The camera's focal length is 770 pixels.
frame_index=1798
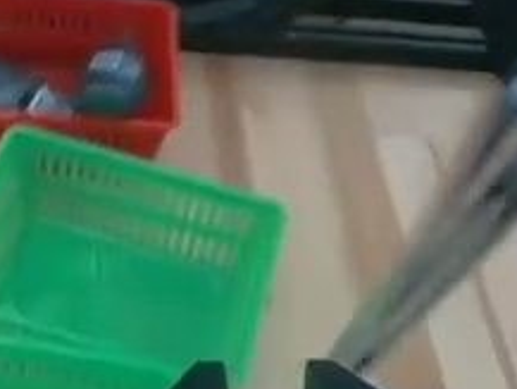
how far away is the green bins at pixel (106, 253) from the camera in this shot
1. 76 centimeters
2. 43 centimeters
2
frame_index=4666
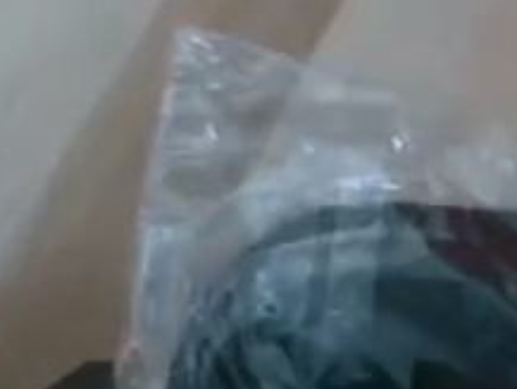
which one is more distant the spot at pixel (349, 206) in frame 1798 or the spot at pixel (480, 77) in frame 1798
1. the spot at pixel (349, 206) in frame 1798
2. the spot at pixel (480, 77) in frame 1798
2
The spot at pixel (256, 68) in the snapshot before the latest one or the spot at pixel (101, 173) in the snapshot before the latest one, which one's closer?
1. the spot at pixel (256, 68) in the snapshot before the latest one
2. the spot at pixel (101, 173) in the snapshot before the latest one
2
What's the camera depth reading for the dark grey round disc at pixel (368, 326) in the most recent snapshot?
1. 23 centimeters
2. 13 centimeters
2
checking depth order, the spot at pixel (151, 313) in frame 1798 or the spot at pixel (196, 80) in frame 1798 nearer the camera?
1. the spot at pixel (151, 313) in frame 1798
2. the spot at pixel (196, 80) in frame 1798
1
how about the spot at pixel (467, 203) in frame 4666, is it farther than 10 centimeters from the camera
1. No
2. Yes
2
